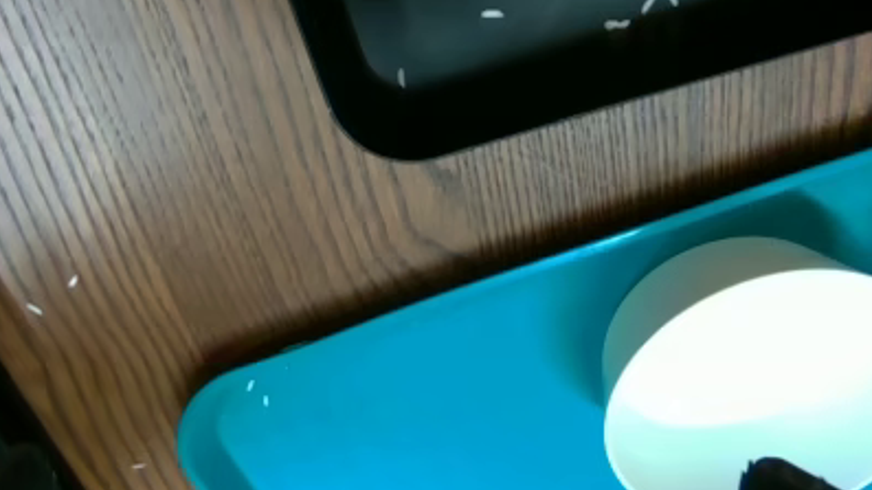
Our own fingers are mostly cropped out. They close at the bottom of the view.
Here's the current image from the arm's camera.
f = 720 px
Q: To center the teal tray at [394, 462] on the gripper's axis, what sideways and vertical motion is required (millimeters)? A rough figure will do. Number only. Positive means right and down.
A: [-2, 168]
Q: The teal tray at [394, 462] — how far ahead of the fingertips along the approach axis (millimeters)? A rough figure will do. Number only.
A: 179
